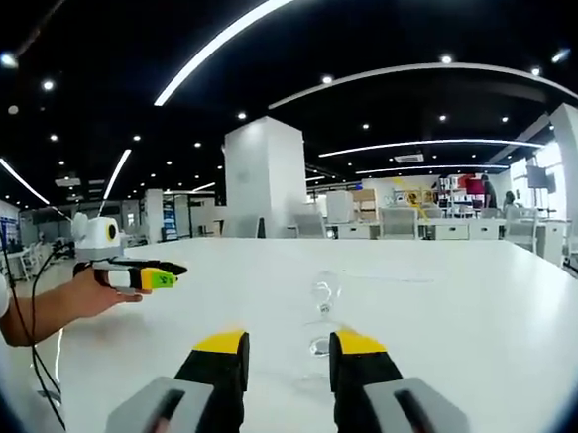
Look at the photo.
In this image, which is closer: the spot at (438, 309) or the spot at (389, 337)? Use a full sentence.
Between the spot at (438, 309) and the spot at (389, 337), the lens is nearest to the spot at (389, 337).
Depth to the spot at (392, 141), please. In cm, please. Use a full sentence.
The spot at (392, 141) appears at a camera distance of 459.5 cm.
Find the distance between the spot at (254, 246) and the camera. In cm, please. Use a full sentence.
The z-distance from the camera to the spot at (254, 246) is 106.4 cm.
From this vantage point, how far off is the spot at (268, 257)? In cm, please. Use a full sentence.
By my estimate, the spot at (268, 257) is 78.4 cm from the camera.
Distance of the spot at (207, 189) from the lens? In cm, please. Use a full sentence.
The range from the camera to the spot at (207, 189) is 543.2 cm.
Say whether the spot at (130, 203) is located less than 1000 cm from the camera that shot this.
Yes
